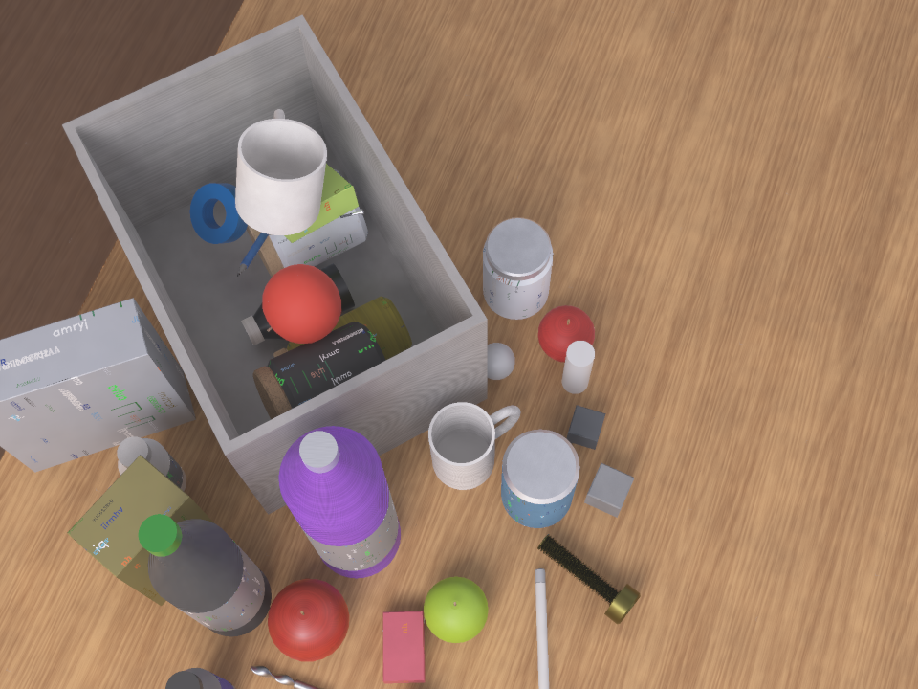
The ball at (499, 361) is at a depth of 1.25 m.
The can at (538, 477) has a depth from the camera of 1.13 m.
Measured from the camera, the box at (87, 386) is 1.11 m away.
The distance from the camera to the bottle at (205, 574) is 1.00 m.
